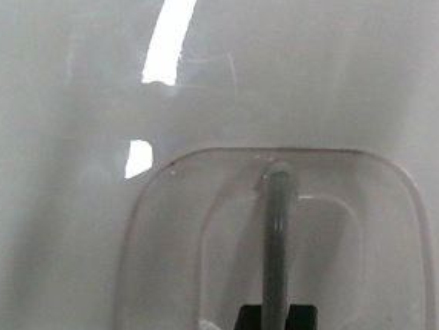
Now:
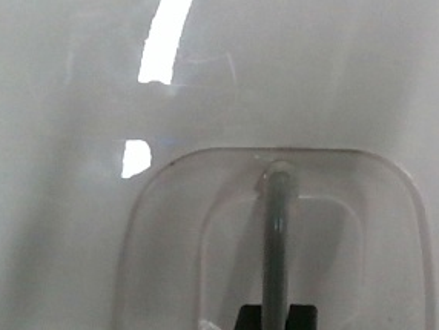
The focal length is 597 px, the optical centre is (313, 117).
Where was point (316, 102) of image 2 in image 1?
[323, 98]
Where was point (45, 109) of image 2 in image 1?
[49, 104]
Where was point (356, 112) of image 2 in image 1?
[363, 109]
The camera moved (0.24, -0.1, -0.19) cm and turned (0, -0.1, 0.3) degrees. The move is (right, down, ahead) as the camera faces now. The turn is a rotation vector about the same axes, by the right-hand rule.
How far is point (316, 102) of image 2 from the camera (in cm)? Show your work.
Match in image 1: (323, 98)
Lens distortion: small
Without the rotation = (323, 98) rotated by (0, 0.1, -0.3) degrees = (324, 98)
Disparity in x = 324 - 316 = 8 px, too small to triangulate
Estimated depth ~ 18.5 cm
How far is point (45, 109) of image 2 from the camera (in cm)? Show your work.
Match in image 1: (49, 104)
Lens distortion: small
Without the rotation = (49, 104) rotated by (0, 0.1, -0.3) degrees = (50, 105)
Disparity in x = 50 - 45 = 5 px, too small to triangulate
Estimated depth ~ 16.6 cm
